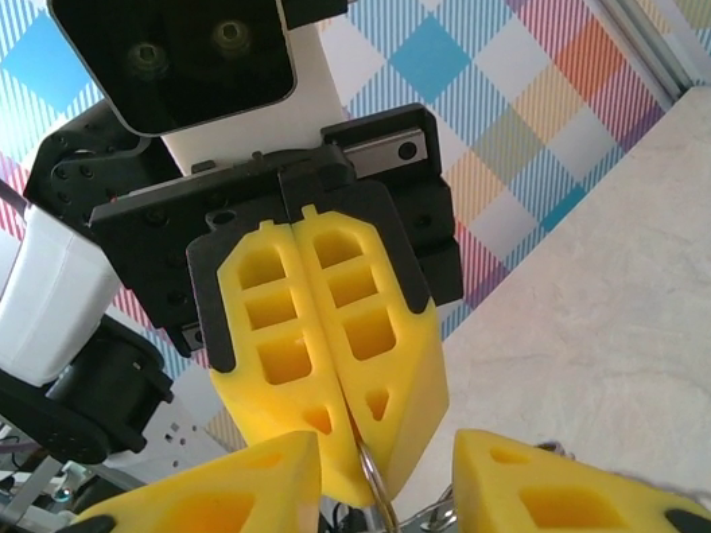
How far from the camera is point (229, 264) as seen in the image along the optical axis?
126mm

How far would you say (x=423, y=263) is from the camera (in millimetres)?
173

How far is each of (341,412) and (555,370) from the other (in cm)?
53.9

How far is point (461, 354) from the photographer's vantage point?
0.744m

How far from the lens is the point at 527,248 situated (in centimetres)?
84.9

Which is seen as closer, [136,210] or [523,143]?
[136,210]

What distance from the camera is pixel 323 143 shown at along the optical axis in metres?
0.162

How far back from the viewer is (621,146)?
818 mm

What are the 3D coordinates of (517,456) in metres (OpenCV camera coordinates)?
(0.024, 0.028, 0.078)

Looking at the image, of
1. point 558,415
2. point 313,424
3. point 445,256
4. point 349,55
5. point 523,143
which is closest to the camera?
point 313,424

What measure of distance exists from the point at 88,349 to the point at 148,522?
0.413m

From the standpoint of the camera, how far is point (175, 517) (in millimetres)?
69

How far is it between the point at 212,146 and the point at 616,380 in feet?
1.618

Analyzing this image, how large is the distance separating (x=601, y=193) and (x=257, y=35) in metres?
0.728

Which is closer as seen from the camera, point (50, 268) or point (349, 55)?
point (50, 268)

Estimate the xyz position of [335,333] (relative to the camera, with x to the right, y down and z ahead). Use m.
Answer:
(-0.004, 0.014, 0.115)

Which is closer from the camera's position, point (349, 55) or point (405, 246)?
point (405, 246)

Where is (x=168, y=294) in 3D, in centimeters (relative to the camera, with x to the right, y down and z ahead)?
(-5.5, 0.8, 16.0)

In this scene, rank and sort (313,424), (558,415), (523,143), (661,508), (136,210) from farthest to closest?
(523,143)
(558,415)
(136,210)
(313,424)
(661,508)

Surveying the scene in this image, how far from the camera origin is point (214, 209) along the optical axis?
0.482 ft

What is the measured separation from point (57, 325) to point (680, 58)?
0.848 m

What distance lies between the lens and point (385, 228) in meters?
0.129

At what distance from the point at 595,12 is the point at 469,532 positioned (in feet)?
2.790
